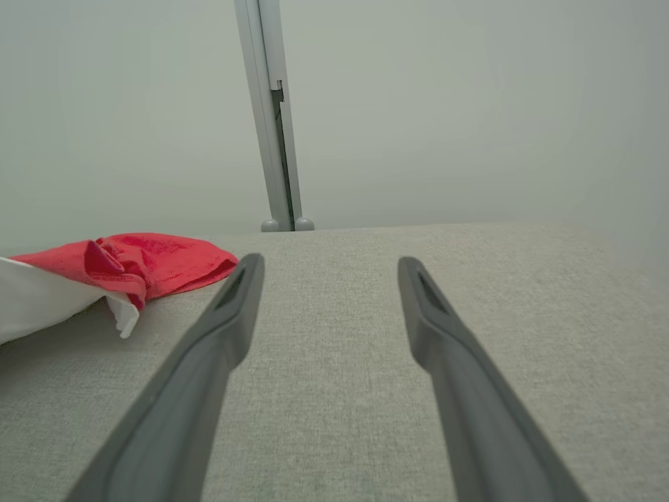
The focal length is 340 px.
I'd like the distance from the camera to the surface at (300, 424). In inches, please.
approximately 7.4in
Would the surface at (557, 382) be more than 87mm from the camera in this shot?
yes
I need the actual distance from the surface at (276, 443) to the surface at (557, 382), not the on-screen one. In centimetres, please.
approximately 16.9cm
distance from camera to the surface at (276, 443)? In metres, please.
approximately 0.180m
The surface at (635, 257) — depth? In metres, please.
approximately 0.321m
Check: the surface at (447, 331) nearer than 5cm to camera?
no
